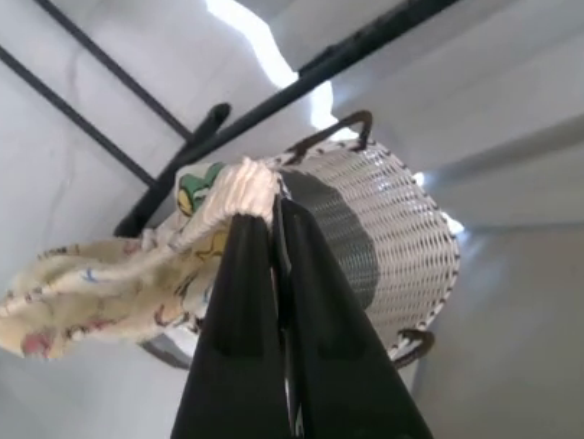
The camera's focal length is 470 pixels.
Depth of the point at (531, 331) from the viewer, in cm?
125.9 cm
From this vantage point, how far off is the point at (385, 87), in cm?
118.6 cm
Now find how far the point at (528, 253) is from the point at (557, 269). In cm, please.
9.5 cm
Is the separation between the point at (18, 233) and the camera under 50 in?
Yep
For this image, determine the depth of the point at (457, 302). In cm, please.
144.0 cm
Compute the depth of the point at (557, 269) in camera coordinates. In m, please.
1.313 m
